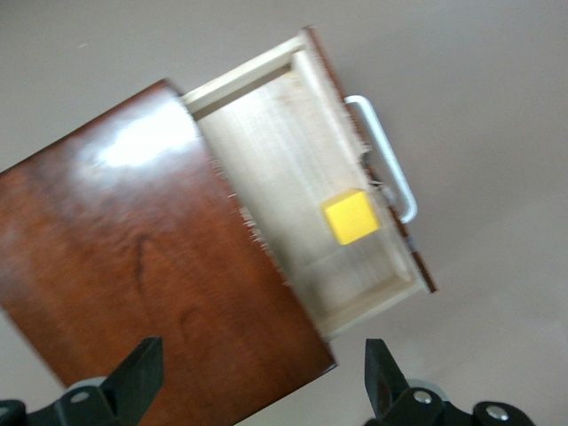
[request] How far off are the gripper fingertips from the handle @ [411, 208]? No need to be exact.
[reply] 12 in
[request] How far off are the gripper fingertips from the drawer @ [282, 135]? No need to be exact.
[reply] 12 in
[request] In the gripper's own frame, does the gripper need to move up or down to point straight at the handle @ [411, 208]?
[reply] up
